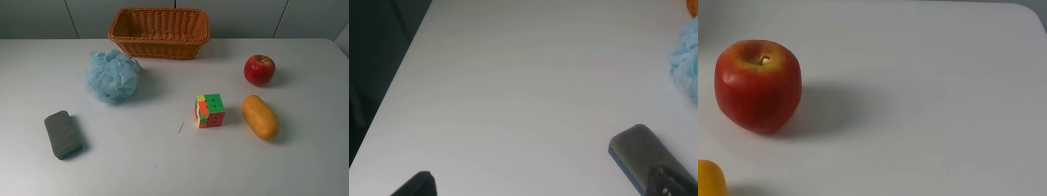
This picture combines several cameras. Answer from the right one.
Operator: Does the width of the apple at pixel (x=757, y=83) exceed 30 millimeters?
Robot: yes
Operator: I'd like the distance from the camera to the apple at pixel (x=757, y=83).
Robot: ~449 millimeters
